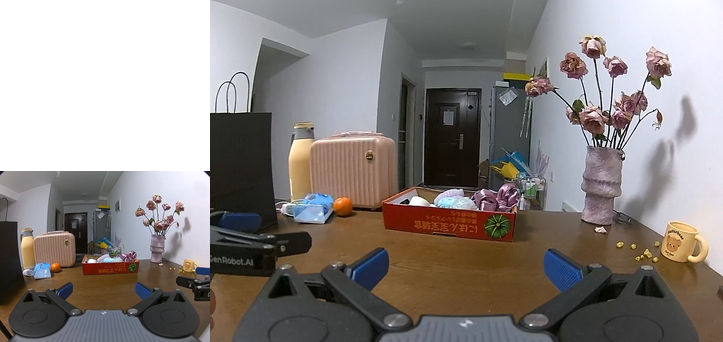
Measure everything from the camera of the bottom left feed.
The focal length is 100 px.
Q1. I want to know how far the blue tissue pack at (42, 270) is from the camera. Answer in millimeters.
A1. It's 451 mm away.

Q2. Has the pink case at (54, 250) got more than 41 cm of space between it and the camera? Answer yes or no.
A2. Yes

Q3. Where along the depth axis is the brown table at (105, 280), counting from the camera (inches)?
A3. Roughly 18.8 in.

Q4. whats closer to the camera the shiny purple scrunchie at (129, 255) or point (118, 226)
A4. Should be the shiny purple scrunchie at (129, 255).

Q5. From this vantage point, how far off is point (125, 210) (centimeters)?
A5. Approximately 185.5 cm.

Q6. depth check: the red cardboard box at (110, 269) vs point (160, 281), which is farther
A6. Farther: the red cardboard box at (110, 269)

